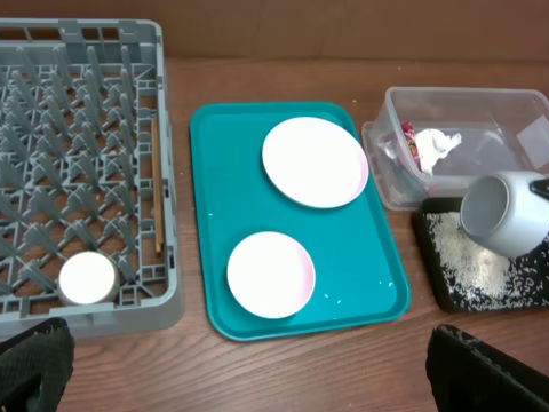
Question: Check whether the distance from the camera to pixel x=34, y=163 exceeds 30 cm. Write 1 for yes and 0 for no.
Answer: 1

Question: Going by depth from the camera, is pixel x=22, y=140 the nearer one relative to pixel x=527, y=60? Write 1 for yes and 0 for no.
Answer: 1

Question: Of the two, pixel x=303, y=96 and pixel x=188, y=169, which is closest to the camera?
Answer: pixel x=188, y=169

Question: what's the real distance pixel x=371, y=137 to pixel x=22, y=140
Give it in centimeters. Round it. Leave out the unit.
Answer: 59

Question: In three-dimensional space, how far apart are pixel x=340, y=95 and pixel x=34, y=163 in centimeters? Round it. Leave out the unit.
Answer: 57

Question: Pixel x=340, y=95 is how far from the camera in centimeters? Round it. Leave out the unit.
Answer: 76

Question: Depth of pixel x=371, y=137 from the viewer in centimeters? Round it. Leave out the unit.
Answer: 70

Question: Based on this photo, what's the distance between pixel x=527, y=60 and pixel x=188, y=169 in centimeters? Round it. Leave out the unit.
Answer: 87

